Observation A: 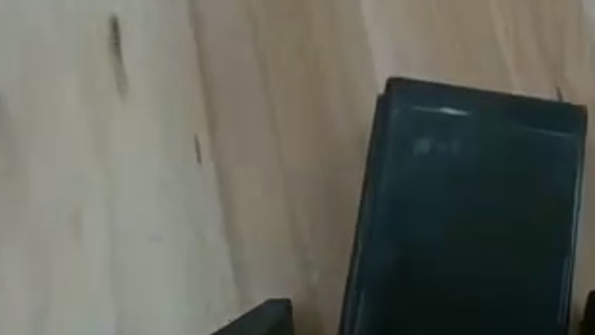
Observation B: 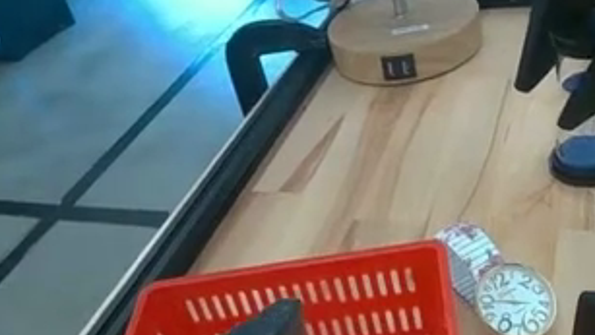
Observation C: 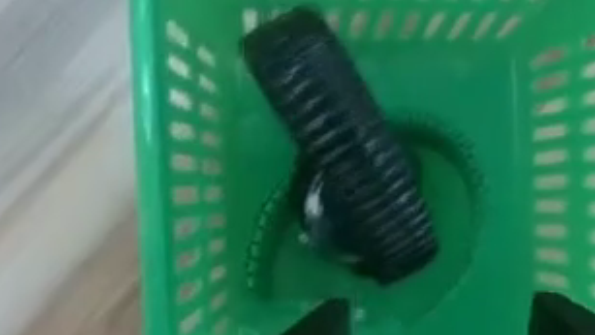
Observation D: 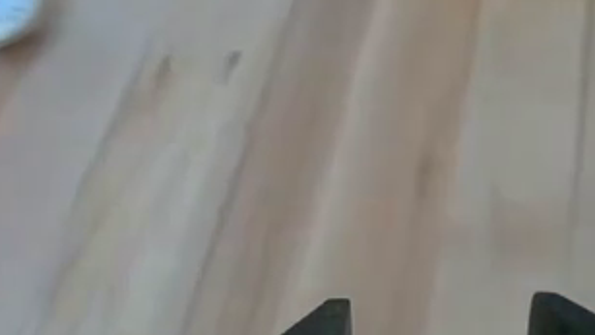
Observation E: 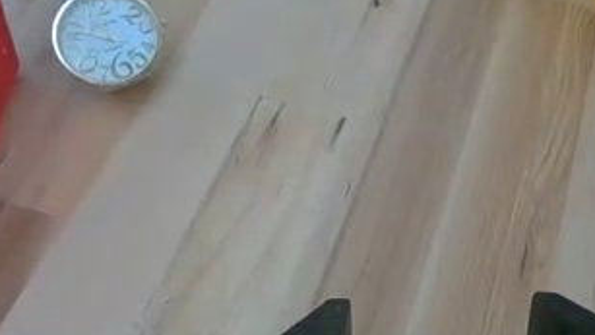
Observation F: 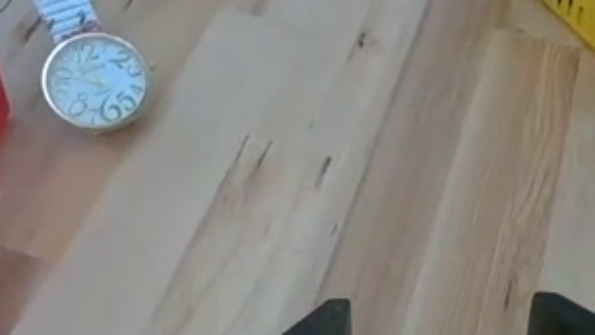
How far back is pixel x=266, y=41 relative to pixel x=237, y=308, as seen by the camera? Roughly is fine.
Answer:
8 cm
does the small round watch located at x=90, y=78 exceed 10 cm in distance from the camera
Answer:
yes
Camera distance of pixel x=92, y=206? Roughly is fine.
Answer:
26 cm
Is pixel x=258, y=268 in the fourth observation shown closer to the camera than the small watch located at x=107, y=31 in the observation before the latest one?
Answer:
yes
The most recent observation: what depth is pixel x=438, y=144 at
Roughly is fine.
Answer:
26 cm
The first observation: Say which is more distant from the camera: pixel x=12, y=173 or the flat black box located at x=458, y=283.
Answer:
pixel x=12, y=173
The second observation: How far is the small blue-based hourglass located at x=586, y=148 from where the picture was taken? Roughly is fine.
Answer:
38 cm
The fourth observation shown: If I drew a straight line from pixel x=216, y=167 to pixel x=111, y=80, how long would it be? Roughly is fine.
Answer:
6 cm
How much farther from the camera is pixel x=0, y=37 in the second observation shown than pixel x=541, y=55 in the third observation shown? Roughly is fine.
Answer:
329 cm
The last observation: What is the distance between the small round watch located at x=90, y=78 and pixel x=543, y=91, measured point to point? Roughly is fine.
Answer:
20 cm
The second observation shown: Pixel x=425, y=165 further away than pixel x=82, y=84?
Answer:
no
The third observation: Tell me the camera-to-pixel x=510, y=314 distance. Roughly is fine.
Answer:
18 cm
